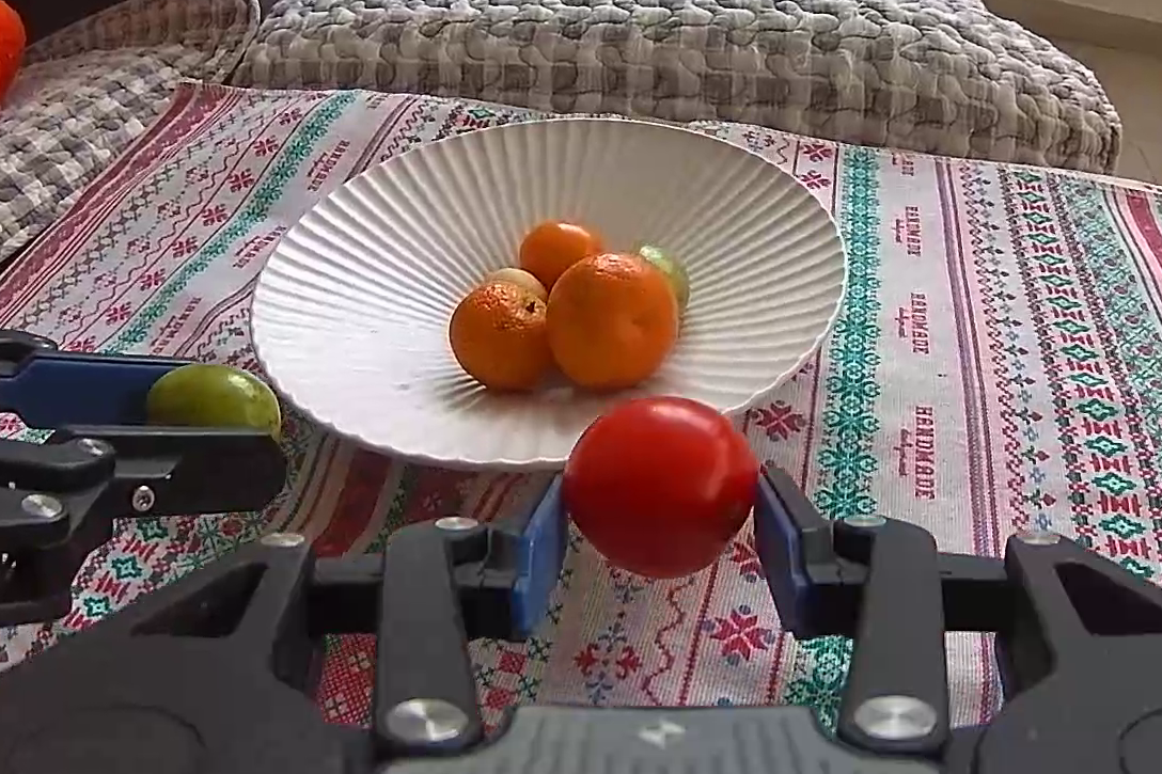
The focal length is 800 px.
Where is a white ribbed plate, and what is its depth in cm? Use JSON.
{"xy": [354, 303], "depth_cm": 28.0}
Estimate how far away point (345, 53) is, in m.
0.479
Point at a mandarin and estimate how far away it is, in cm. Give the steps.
Location: (609, 307)
Opposite edges: (612, 253), (612, 390)
Size in pixels = 390 - 253 = 137 px
Real size: about 4.1 cm
Depth = focal length * real size / size in pixels = 800 * 4.1 / 137 = 23.9 cm
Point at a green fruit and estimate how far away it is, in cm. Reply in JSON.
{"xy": [193, 395], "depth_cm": 15.1}
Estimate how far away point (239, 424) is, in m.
0.151
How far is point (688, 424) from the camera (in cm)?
13.4
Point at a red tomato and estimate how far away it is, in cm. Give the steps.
Location: (662, 476)
Opposite edges: (605, 556), (714, 409)
Size in pixels = sqrt((714 - 605)^2 + (556 - 409)^2) = 183 px
Real size: about 3.2 cm
Depth = focal length * real size / size in pixels = 800 * 3.2 / 183 = 14.0 cm
